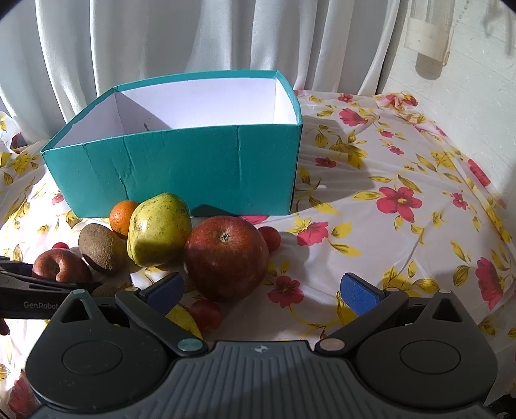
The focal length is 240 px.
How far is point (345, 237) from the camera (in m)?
0.249
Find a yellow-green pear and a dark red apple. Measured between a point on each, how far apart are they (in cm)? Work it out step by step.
Yellow-green pear: at (160, 224), depth ≈ 18.9 cm
Dark red apple: at (226, 253), depth ≈ 17.1 cm
Difference in the image plane ≈ 6.2 cm
Depth difference = 18.9 - 17.1 = 1.8 cm
Straight-line distance = √(difference in the image plane² + depth difference²) = √(6.2² + 1.8²) = 6.5 cm
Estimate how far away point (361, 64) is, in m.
0.509
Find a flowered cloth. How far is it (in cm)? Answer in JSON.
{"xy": [391, 205], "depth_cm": 28.6}
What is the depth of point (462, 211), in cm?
28.6
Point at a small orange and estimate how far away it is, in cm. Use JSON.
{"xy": [121, 214], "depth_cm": 21.5}
